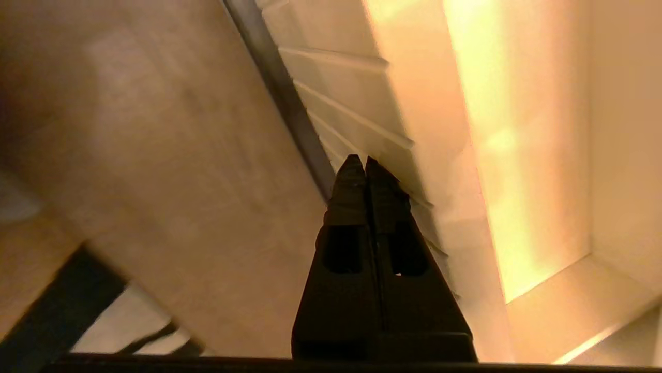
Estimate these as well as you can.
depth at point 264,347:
62.5 cm
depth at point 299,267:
58.7 cm
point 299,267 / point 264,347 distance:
18.0 cm
